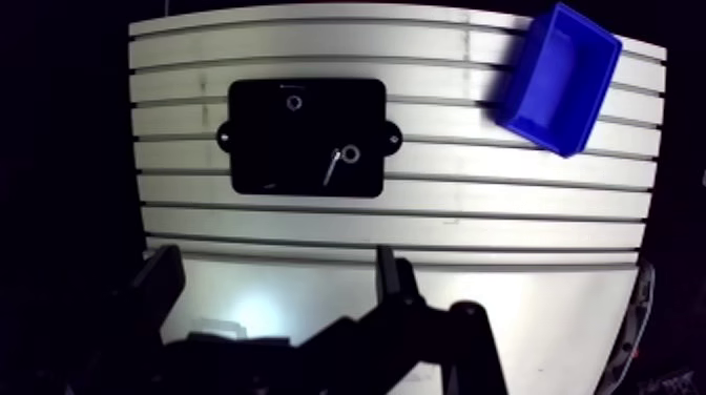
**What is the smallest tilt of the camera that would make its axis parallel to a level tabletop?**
75°.

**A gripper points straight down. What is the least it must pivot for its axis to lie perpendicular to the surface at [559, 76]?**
1°.

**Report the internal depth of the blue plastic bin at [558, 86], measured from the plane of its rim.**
7.3 cm.

